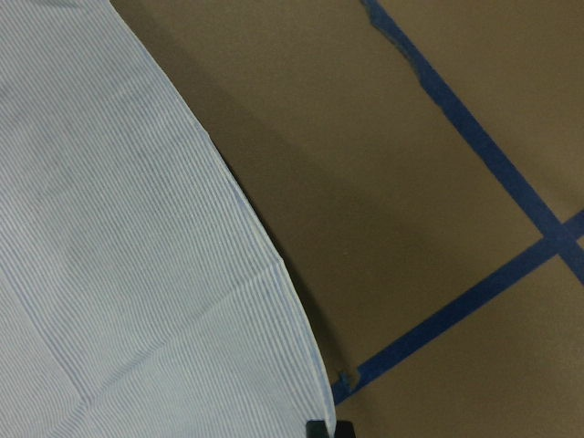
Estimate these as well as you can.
the spot at (x=177, y=18) depth (from camera) (cm): 23.5
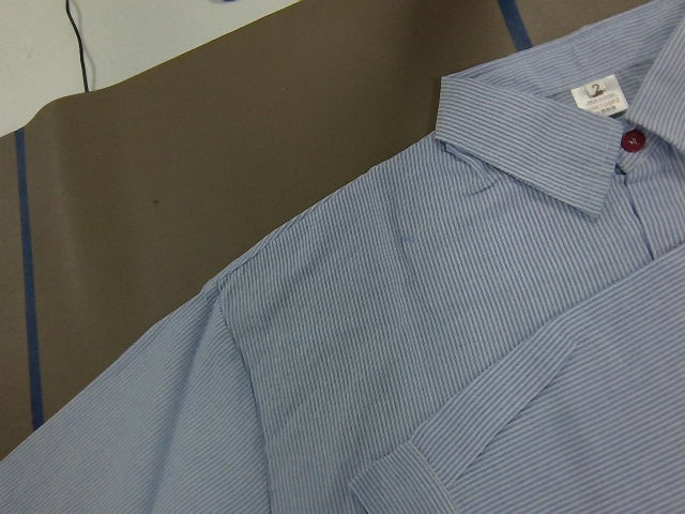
the spot at (x=162, y=32) depth (from camera) (cm): 55.2
